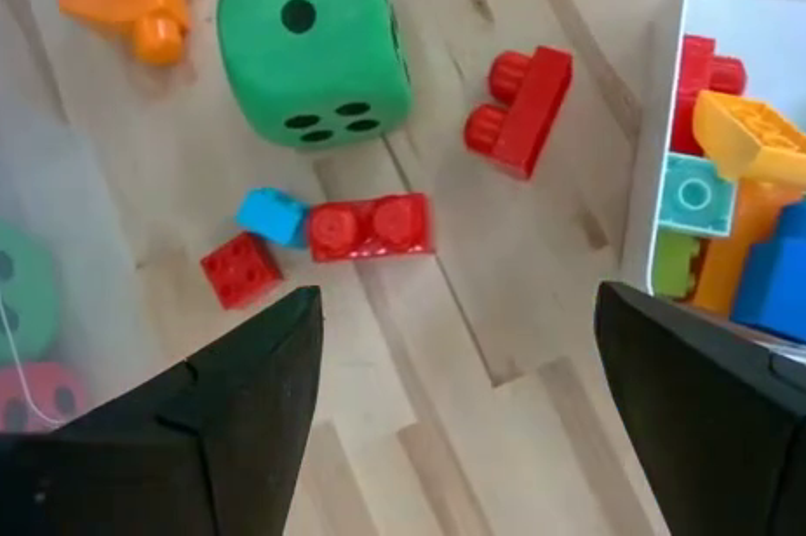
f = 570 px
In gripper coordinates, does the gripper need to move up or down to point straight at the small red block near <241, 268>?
Down.
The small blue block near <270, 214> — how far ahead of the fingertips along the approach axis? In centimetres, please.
Roughly 18.0 cm.
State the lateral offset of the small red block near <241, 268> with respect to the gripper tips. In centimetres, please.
10.6 cm left.
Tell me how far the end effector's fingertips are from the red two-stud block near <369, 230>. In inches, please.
Roughly 7.1 in.
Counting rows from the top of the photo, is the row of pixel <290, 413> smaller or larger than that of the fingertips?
Larger.
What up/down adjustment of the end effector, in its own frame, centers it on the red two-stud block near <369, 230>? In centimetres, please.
4.9 cm down.
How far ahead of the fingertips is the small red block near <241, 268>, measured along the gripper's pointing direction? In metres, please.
Roughly 0.181 m.
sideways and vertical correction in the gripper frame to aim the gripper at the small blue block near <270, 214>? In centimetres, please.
8.7 cm left, 4.4 cm down.
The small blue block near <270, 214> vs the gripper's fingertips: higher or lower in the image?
Higher.
